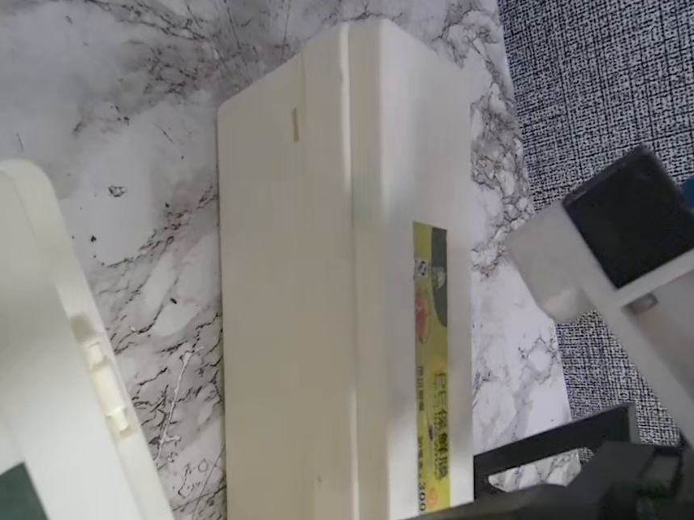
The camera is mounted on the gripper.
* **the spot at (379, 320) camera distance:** 20.3 cm
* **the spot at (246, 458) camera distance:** 24.3 cm
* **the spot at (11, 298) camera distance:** 11.2 cm
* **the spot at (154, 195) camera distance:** 24.1 cm
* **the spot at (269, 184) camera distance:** 24.2 cm
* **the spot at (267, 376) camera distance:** 23.7 cm
